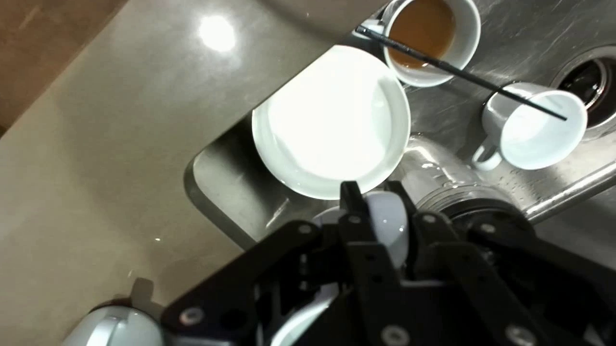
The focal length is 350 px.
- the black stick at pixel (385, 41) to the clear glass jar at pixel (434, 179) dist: 13.3 centimeters
